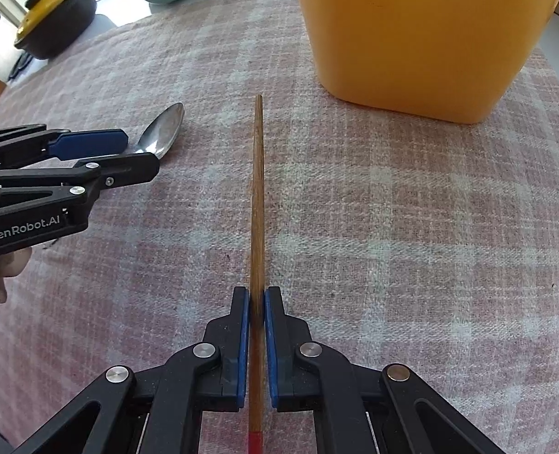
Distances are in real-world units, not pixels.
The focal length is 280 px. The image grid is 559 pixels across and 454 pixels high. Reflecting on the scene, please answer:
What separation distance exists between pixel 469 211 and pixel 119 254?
20.7 centimetres

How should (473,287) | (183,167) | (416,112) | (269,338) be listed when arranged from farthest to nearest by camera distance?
(183,167), (416,112), (473,287), (269,338)

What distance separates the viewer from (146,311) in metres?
0.143

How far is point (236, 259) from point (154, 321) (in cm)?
6.0

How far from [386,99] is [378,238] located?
0.256 feet

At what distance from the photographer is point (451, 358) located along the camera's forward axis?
0.108 m

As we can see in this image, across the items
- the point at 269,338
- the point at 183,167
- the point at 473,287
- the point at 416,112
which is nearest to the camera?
the point at 269,338

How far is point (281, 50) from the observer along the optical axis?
180 mm

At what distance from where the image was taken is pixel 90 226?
0.551 ft

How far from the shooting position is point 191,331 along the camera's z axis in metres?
0.136

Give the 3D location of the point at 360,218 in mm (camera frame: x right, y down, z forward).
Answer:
(41, -4, 137)

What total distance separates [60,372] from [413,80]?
294 mm

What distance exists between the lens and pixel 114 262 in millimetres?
156

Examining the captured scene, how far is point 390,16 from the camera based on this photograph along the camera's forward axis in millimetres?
83

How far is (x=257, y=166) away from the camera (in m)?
0.152

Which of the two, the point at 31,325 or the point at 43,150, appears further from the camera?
the point at 31,325

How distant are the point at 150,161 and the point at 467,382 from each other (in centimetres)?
21.4

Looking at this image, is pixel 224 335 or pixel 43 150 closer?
pixel 224 335

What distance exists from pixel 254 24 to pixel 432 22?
0.169 m

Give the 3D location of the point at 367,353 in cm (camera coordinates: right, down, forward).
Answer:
(4.2, 5.9, 11.9)

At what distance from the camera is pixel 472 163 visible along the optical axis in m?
0.133

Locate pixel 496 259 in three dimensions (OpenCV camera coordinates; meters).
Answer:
(0.116, 0.018, 0.117)

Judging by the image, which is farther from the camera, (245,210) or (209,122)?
(209,122)
